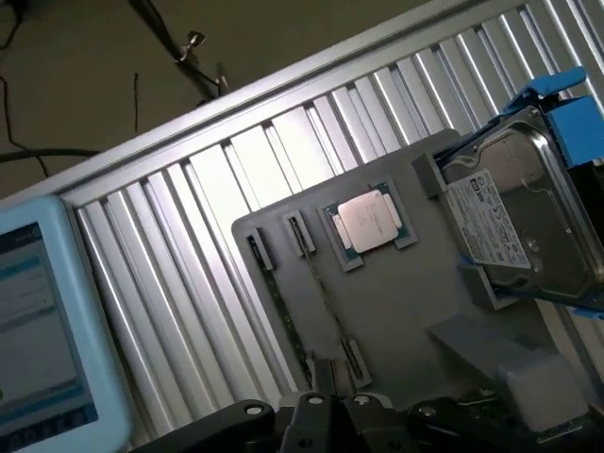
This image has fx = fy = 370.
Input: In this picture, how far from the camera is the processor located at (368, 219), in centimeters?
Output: That's 29.5 cm.
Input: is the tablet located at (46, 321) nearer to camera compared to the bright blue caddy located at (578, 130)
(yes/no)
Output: no
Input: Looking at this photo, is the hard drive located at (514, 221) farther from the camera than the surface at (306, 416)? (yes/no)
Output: yes
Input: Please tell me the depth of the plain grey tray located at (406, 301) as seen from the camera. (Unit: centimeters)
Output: It's 30.5 cm away.
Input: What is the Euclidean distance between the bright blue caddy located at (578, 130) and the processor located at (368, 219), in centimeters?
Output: I get 15.9 cm.
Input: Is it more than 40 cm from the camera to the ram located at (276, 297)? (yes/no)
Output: no
